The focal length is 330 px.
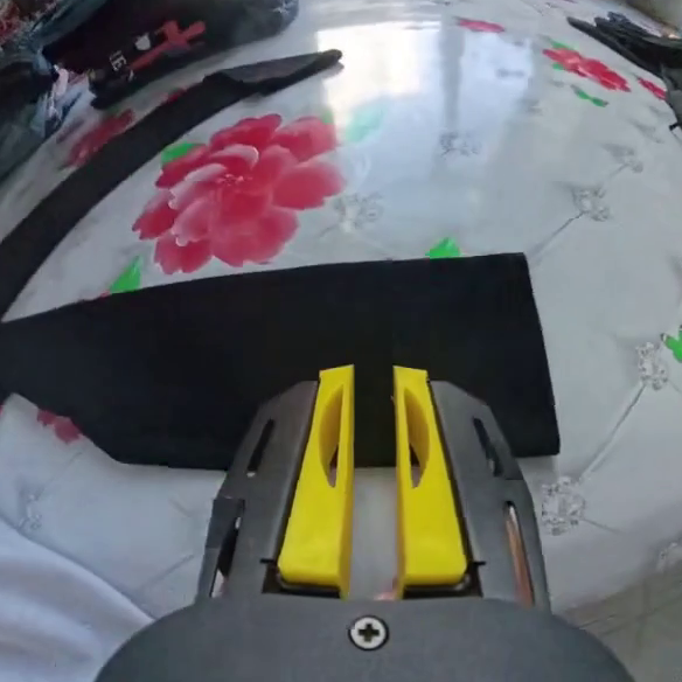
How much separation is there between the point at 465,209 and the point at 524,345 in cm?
12.6

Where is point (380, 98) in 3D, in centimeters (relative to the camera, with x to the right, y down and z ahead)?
(4.4, -29.1, 33.5)

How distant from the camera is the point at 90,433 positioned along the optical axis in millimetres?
228

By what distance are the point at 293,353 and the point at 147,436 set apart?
0.435 feet

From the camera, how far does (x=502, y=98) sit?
1.042ft

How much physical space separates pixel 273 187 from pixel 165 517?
11.72 inches

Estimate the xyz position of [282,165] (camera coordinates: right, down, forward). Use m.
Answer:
(-0.060, -0.178, 0.306)

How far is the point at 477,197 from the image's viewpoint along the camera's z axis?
25.9cm

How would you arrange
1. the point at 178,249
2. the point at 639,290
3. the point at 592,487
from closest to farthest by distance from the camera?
the point at 592,487
the point at 639,290
the point at 178,249

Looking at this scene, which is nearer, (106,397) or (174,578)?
(174,578)

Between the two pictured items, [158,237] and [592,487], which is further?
[158,237]

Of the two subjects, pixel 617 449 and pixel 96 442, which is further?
pixel 96 442

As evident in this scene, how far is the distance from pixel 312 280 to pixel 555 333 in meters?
0.18

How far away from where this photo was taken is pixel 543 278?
0.23 m

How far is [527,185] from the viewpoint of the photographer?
0.853ft

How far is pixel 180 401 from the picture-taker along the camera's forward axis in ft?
0.74

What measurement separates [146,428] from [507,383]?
26.5 cm

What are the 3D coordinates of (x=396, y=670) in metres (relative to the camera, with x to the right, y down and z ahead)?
(0.008, 0.049, 0.033)

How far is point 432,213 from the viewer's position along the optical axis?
25.8cm

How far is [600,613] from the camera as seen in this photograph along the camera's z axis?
0.424 feet

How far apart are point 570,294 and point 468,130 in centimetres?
20.7

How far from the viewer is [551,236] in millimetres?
238

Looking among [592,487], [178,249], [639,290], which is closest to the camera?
[592,487]
